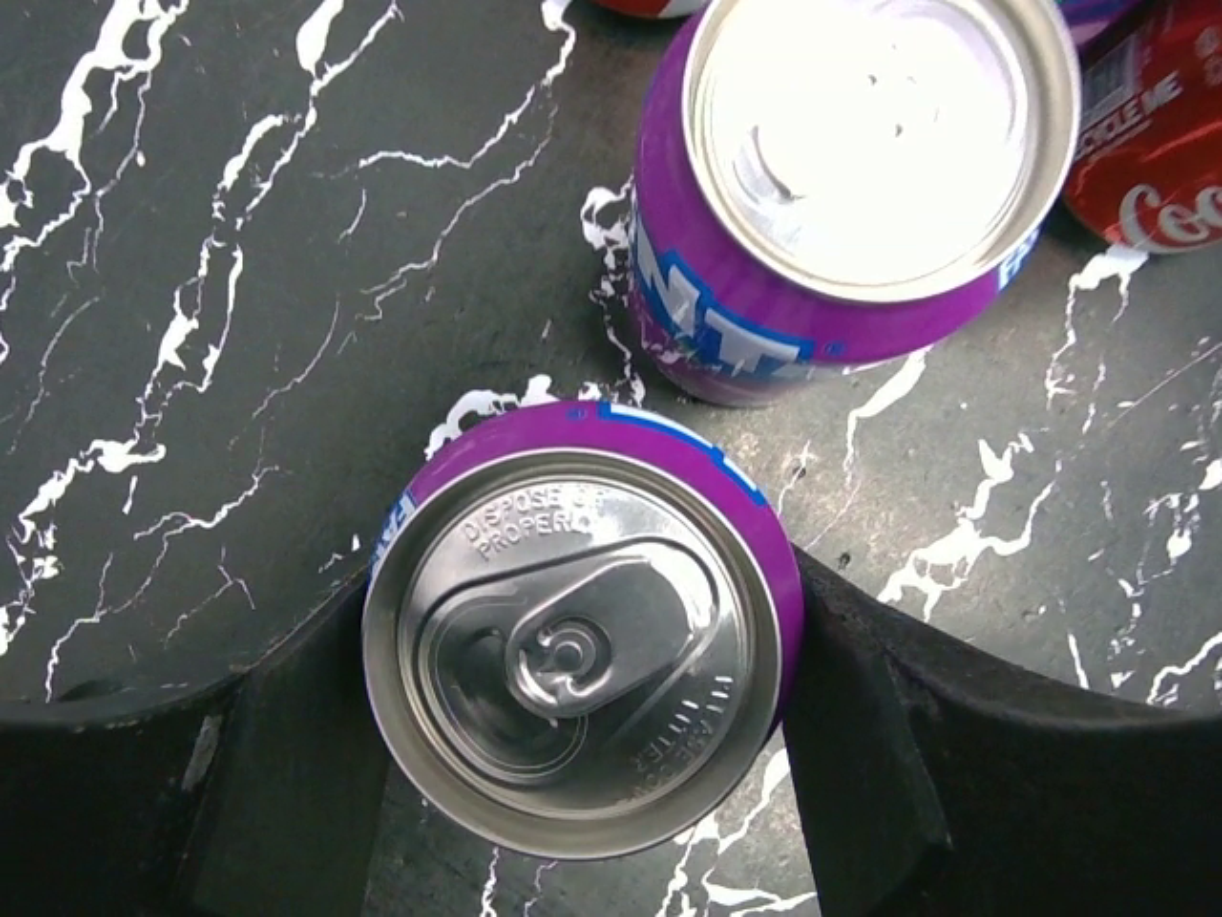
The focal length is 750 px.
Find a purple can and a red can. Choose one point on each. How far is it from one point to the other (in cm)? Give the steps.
Purple can: at (850, 163), depth ≈ 10.1 cm
Red can: at (1142, 186), depth ≈ 17.9 cm
Offset in the image plane ≈ 10.2 cm
Depth offset = 17.9 − 10.1 = 7.8 cm
Straight-line distance = √(offset in the image plane² + depth offset²) = √(10.2² + 7.8²) = 12.8 cm
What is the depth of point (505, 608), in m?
0.104
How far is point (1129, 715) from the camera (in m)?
0.068
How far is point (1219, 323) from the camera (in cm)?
21.1
